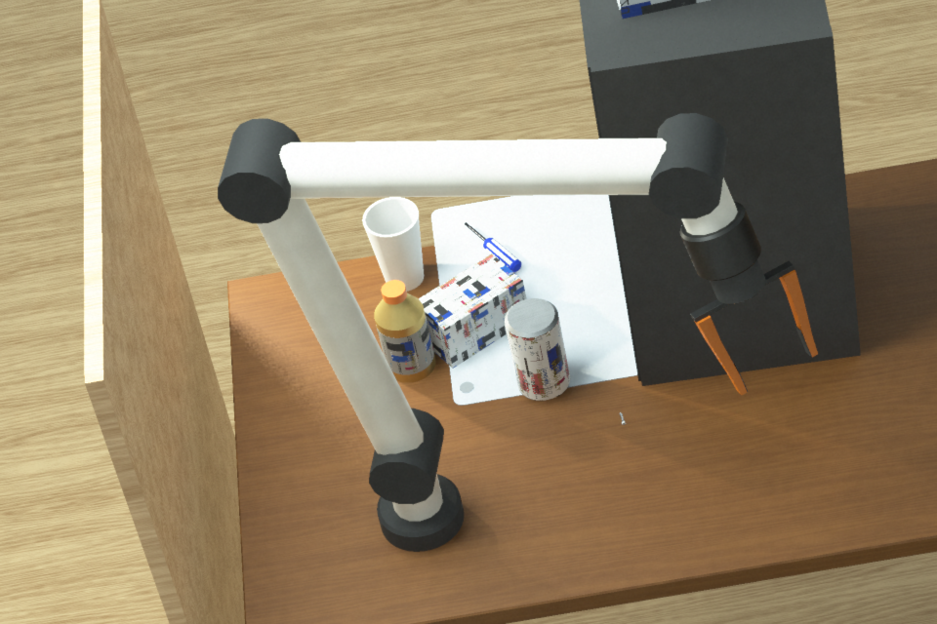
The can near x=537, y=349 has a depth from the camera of 3.73 m.
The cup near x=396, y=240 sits 3.89 m from the camera.
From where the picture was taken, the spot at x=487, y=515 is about 3.69 m away.
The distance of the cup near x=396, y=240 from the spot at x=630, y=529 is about 0.52 m.
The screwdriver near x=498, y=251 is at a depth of 3.97 m.
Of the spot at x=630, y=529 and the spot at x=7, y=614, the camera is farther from the spot at x=7, y=614.
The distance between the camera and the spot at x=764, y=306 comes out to 3.71 m.
